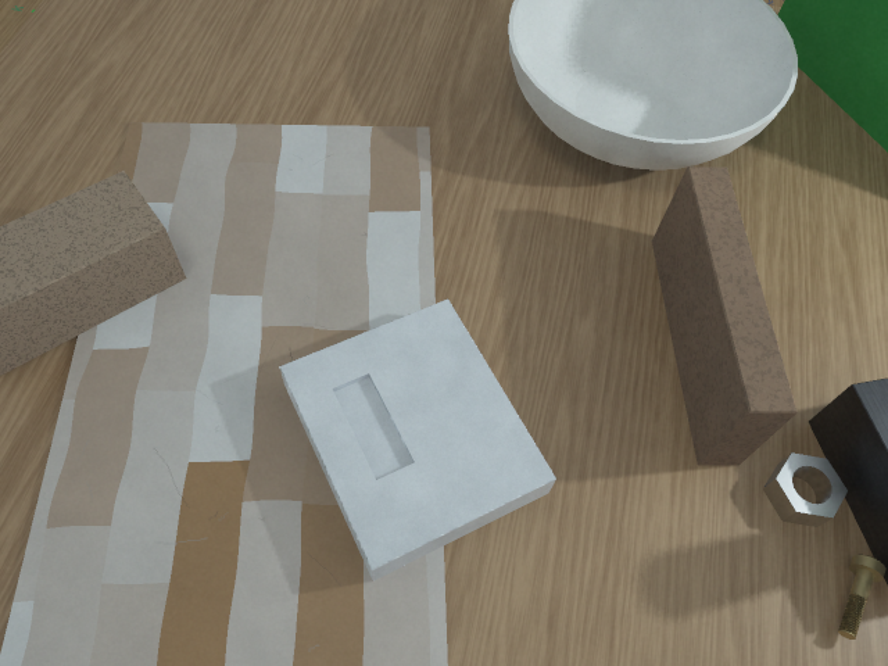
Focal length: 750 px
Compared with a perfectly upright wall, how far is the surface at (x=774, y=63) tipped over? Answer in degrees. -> 17 deg
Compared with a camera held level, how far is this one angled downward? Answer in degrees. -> 59 deg
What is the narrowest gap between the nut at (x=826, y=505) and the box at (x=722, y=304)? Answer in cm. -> 1.6 cm
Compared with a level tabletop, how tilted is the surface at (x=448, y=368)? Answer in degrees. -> 0 deg
